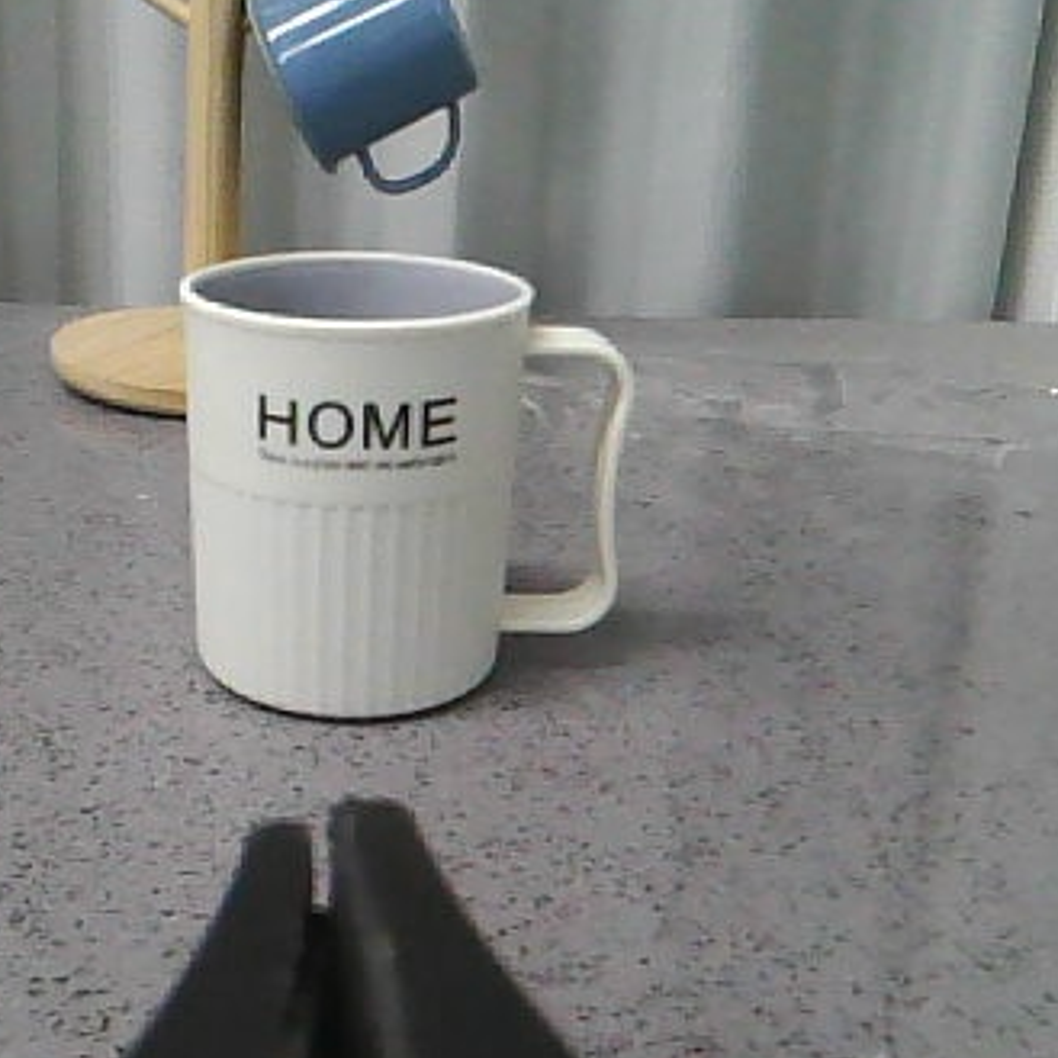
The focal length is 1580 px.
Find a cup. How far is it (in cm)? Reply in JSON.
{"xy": [352, 390], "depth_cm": 34.4}
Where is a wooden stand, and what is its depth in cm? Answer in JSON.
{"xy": [123, 355], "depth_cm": 63.6}
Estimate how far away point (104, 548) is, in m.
0.476
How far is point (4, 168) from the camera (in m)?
0.796
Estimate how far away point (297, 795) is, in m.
0.345
